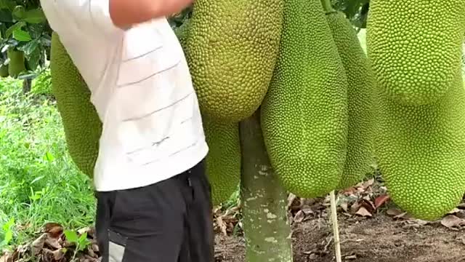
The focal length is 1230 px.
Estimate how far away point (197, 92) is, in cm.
361.8
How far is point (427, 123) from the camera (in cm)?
359.7
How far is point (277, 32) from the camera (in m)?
3.649
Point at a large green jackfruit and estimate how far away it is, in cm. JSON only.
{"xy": [219, 147], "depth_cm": 390.1}
